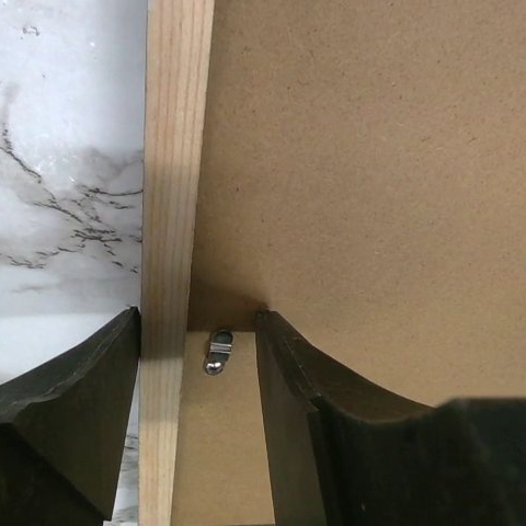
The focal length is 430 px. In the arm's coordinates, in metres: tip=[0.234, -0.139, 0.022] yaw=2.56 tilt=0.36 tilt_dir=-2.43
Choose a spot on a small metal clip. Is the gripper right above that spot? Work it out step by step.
Small metal clip: pixel (220, 342)
Where the gripper would land: (199, 307)
Error right in the picture ≈ 0.008 m
Error up in the picture ≈ -0.016 m
Picture right, in the arm's axes = (cos(yaw), sin(yaw)) = (cos(2.56), sin(2.56)) = (-0.836, 0.549)
Picture up, in the arm's axes = (-sin(yaw), cos(yaw)) = (-0.549, -0.836)
Move = error right * picture right + error up * picture up = 0.008 * (-0.836, 0.549) + (-0.016) * (-0.549, -0.836) = (0.002, 0.018) m
Target = tip + move = (0.234, -0.139) + (0.002, 0.018) = (0.236, -0.121) m
Length of the move = sqrt(0.002^2 + 0.018^2) = 0.018 m
Lined up (within 0.02 m)? 0.018 < 0.02, so yes
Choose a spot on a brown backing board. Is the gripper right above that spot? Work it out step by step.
Brown backing board: pixel (384, 194)
Where the gripper would land: (199, 307)
Error right in the picture ≈ 0.061 m
Error up in the picture ≈ 0.041 m
Picture right, in the arm's axes = (cos(yaw), sin(yaw)) = (cos(2.56), sin(2.56)) = (-0.836, 0.549)
Picture up, in the arm's axes = (-sin(yaw), cos(yaw)) = (-0.549, -0.836)
Move = error right * picture right + error up * picture up = 0.061 * (-0.836, 0.549) + 0.041 * (-0.549, -0.836) = (-0.074, -0.001) m
Target = tip + move = (0.234, -0.139) + (-0.074, -0.001) = (0.160, -0.140) m
Length of the move = sqrt((-0.074)^2 + (-0.001)^2) = 0.074 m
Lined up (within 0.02 m)? 0.074 >= 0.02, so no
